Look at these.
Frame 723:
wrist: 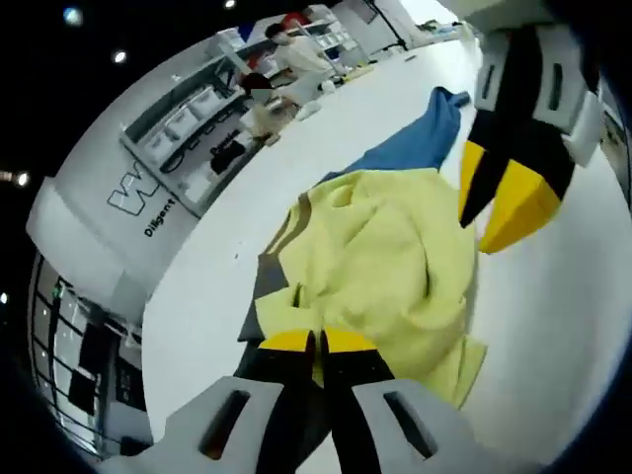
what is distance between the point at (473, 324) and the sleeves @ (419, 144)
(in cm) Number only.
24.9
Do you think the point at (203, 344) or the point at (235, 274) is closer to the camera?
point at (203, 344)
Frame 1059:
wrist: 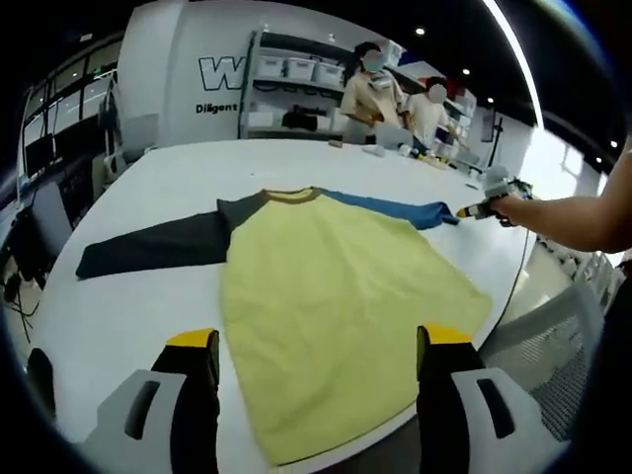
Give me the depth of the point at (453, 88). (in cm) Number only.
319.8
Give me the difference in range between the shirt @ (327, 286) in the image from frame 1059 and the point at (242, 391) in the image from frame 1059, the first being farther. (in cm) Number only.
11.8
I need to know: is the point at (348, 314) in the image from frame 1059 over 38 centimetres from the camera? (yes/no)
no
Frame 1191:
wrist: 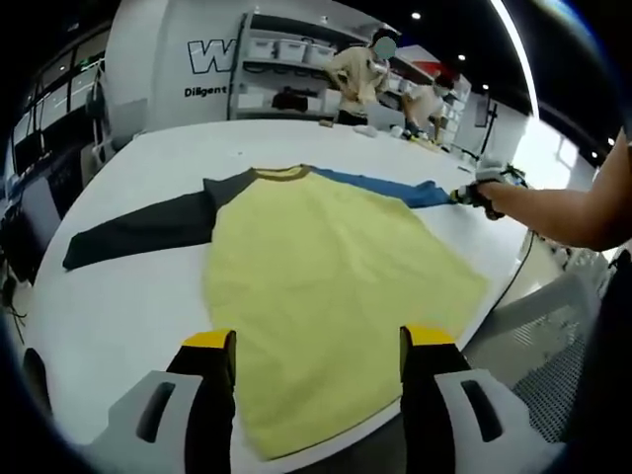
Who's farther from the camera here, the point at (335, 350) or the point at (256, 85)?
point at (256, 85)
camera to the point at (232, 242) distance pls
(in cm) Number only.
24.0
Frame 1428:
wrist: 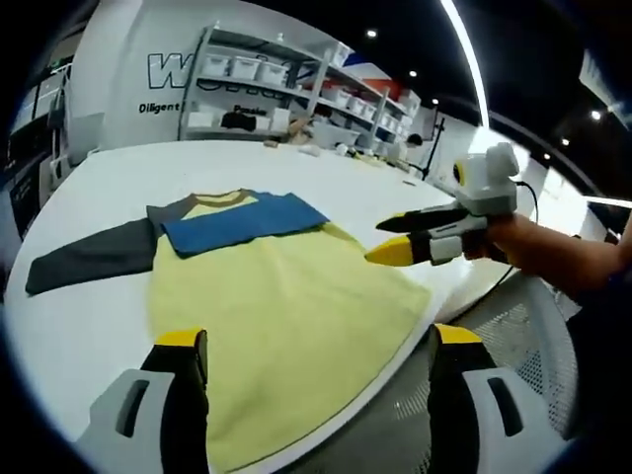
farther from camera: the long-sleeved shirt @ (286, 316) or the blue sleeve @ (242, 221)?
blue sleeve
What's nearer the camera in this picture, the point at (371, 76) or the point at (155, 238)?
point at (155, 238)
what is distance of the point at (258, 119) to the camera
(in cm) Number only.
202.4
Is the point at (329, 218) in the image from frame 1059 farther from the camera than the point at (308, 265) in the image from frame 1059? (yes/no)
yes
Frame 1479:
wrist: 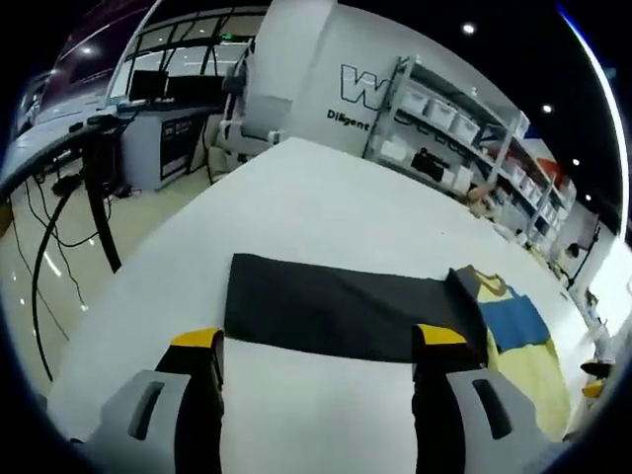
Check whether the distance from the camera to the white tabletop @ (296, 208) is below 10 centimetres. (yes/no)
no
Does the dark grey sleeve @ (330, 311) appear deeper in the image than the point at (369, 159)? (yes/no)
no
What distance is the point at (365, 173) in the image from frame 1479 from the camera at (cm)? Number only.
67.1
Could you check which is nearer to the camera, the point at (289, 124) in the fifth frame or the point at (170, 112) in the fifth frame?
point at (170, 112) in the fifth frame
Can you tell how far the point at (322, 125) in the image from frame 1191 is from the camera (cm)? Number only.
101.7
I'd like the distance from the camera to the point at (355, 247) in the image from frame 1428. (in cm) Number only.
38.2
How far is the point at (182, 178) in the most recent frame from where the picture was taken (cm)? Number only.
188.4
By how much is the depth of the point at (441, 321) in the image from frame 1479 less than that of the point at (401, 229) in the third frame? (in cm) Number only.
14.0
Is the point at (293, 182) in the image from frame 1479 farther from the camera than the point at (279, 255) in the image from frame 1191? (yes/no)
yes
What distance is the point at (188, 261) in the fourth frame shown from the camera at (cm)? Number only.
23.2
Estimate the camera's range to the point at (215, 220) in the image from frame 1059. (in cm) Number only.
32.4
